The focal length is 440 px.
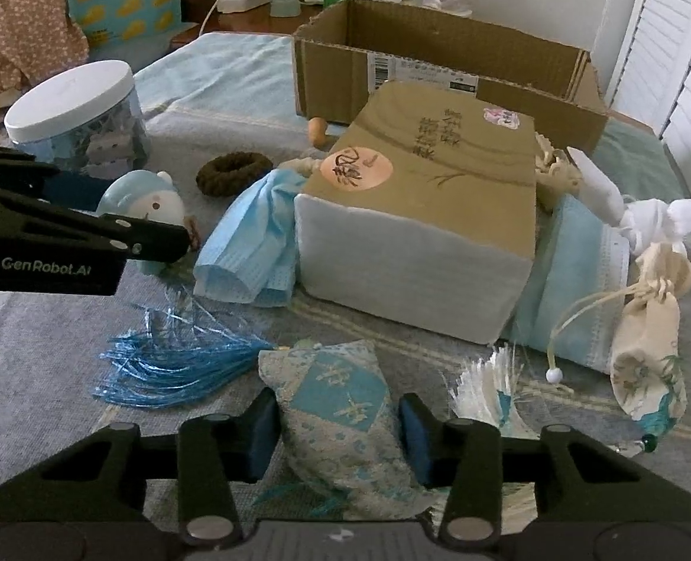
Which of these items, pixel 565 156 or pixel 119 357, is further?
pixel 565 156

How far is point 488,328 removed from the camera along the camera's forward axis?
0.182m

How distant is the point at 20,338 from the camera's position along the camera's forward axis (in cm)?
18.8

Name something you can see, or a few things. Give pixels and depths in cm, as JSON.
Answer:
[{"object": "wrapped tissue pack", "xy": [421, 212], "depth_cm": 16.3}, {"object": "drawstring pouch", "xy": [646, 348], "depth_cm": 13.9}, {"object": "blue tassel", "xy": [174, 358], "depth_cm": 18.3}, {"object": "blue-and-cream embroidered sachet", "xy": [341, 418], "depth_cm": 12.4}]

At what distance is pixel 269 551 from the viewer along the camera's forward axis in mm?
50

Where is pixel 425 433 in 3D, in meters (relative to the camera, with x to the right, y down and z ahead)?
(0.020, 0.037, 0.101)

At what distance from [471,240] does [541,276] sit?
56 mm

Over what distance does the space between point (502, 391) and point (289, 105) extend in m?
0.283

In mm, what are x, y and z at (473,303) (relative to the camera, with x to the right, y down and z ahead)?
(53, 9, 176)

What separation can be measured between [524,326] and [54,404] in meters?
0.218

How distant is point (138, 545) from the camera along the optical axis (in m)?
0.047

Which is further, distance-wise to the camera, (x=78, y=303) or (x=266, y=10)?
(x=266, y=10)

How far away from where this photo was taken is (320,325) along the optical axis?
199 millimetres

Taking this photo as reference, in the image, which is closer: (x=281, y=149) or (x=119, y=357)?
(x=119, y=357)

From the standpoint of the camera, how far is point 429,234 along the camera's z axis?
0.161 meters

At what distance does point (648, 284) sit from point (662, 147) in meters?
0.314

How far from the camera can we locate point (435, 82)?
269 millimetres

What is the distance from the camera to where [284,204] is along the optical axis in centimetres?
20.8
